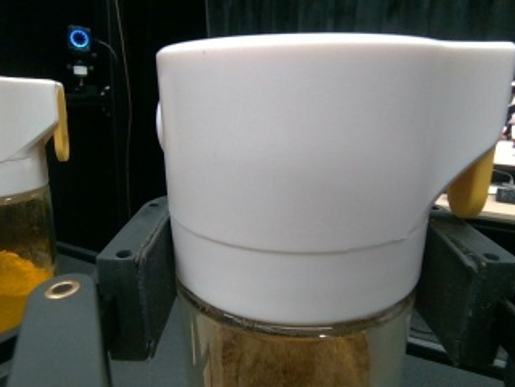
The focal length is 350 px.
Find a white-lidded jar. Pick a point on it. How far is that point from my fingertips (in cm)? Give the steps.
Where the fingertips would meet: at (286, 220), depth: about 11.2 cm
White-lidded jar: at (321, 186), depth: about 5.7 cm
Forward = object depth - fingertip depth = 5.7 - 11.2 = -5.5 cm
Right of the fingertips: about 0.1 cm
Down from the fingertips: about -1.0 cm
Straight-line distance = sqrt(forward^2 + right^2 + down^2) = sqrt((-5.5)^2 + 0.1^2 + (-1.0)^2) = 5.6 cm
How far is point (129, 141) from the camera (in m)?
1.263
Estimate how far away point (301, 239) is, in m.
0.060
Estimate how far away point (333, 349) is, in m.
0.068
